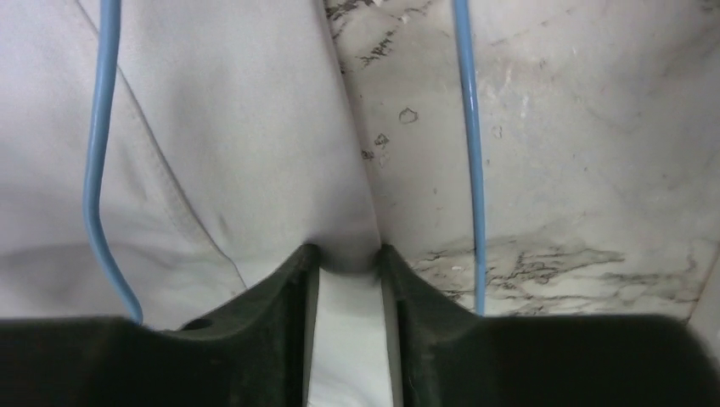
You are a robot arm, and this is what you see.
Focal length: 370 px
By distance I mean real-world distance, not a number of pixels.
The distance from the spot at (663, 179) to the spot at (466, 67) is 7.8 cm.
From the viewpoint of this photo, the spot at (466, 67) is 10.6 cm away.
As for the spot at (290, 352) and the spot at (579, 146), the farther away is the spot at (579, 146).
In camera coordinates, the spot at (337, 95) has a depth of 11.1 cm.
In this image, the depth of the spot at (289, 73) is roughly 10.8 cm.
